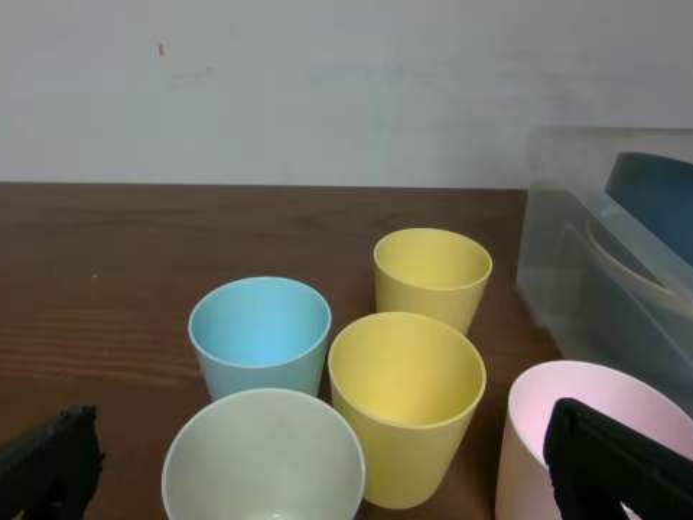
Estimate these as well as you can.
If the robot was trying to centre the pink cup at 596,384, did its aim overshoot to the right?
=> no
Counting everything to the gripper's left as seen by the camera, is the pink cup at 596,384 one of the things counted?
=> no
